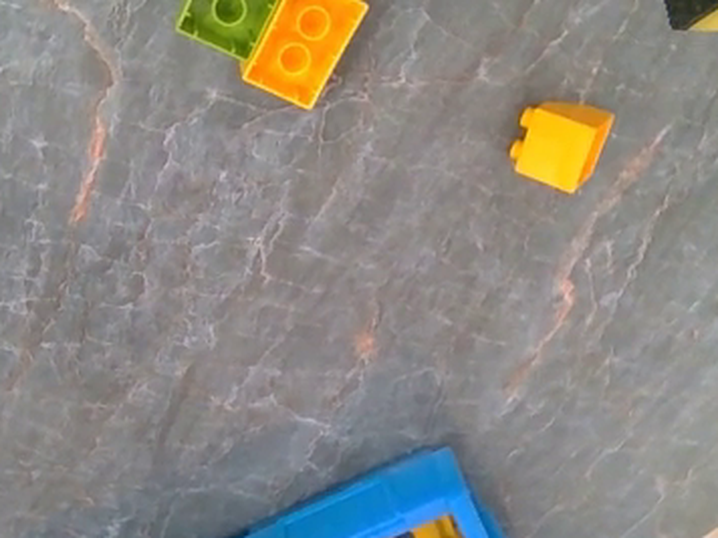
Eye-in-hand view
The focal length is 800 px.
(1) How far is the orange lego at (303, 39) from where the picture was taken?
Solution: 31.6 centimetres.
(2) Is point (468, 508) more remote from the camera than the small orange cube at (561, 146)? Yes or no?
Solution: Yes.
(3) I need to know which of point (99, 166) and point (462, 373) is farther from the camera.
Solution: Point (462, 373).
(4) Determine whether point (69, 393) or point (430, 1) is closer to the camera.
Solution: Point (430, 1).
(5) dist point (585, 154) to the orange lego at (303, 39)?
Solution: 13.6 centimetres.
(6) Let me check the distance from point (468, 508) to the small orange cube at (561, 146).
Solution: 19.8 centimetres.
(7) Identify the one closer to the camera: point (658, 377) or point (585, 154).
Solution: Point (585, 154).
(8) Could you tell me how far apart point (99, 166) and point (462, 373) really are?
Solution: 23.5 centimetres.
